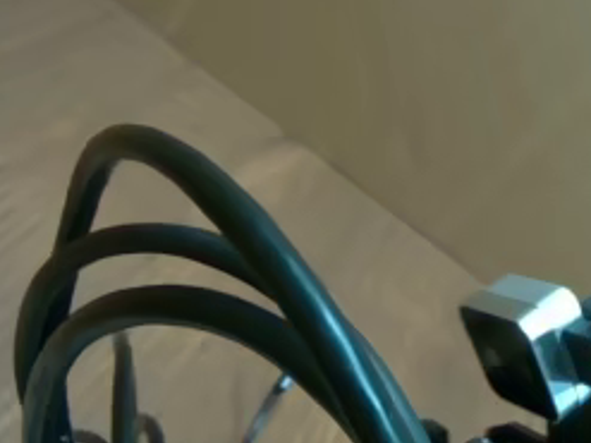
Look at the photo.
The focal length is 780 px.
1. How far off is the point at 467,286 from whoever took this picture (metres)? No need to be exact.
0.88 m
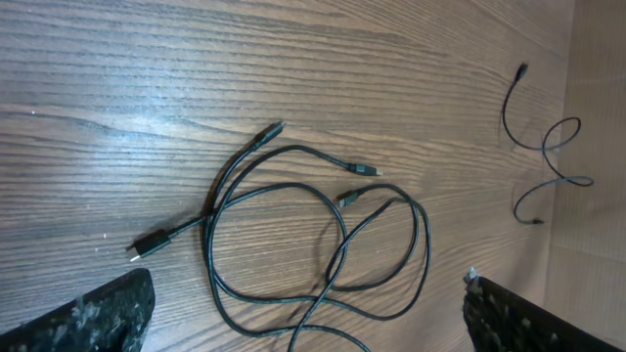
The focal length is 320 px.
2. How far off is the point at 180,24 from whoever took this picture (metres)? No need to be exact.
0.24 m
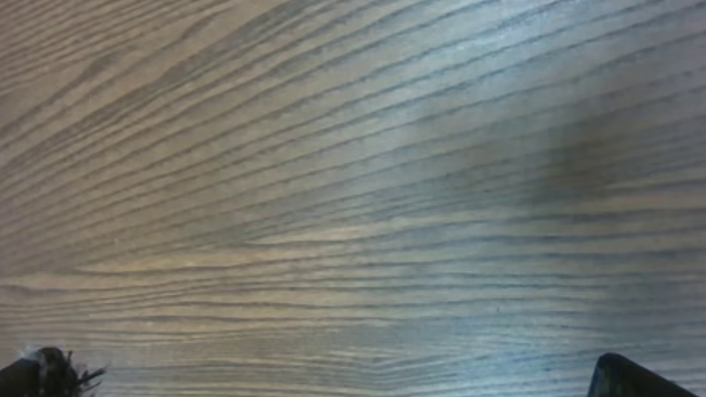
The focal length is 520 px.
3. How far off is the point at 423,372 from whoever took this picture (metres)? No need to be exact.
0.27 m
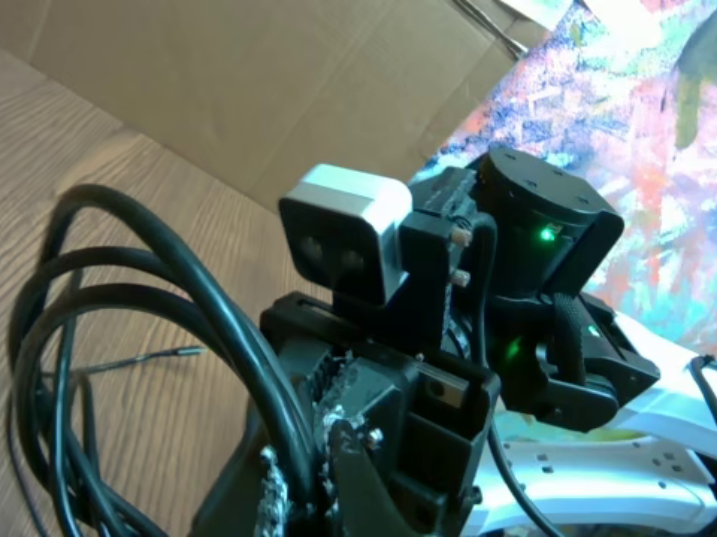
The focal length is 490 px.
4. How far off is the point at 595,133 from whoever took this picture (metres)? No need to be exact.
0.83 m
